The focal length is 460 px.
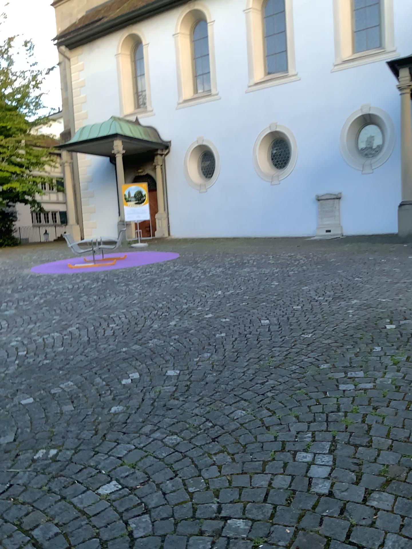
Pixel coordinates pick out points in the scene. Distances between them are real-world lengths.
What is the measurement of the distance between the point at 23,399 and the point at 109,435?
0.98 metres

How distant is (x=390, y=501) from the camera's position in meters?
1.78

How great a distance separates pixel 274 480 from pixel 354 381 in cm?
115

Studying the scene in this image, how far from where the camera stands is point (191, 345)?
13.7 feet

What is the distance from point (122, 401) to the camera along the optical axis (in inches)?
120

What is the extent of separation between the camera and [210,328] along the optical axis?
4688 millimetres

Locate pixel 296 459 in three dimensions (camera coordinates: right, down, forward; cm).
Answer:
(42, 89, 213)

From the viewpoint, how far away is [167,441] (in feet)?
8.02

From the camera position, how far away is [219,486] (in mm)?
1996

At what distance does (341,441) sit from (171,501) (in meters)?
0.87

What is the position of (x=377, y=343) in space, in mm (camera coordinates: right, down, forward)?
(1363, 590, 3602)

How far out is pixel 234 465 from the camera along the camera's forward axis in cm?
214

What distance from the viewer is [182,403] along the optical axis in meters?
2.93

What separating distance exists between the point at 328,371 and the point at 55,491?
1.90 meters

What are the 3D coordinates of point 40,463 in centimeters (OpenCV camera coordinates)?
(-85, 101, 236)

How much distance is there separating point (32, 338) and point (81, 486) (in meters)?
2.97

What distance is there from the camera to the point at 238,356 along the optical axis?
147 inches
